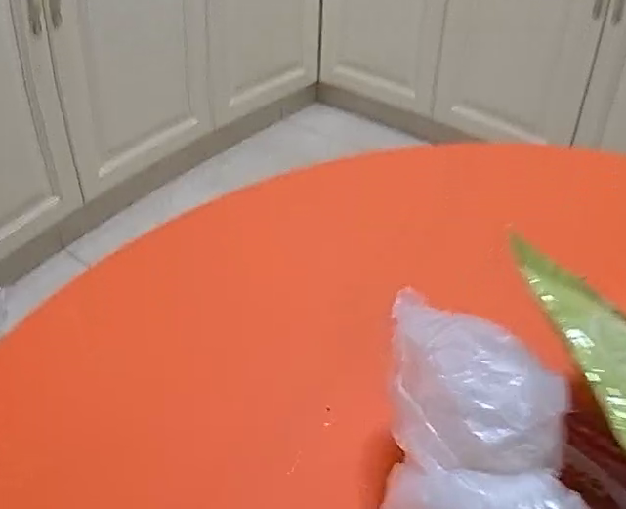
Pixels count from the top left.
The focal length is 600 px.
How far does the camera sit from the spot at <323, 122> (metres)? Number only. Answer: 1.965
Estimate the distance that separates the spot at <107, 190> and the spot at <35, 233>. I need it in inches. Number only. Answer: 8.8
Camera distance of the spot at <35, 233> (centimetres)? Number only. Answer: 144.1
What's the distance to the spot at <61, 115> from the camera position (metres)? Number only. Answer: 1.381
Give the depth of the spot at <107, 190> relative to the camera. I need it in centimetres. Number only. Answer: 157.4
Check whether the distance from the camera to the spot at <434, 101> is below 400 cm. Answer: yep
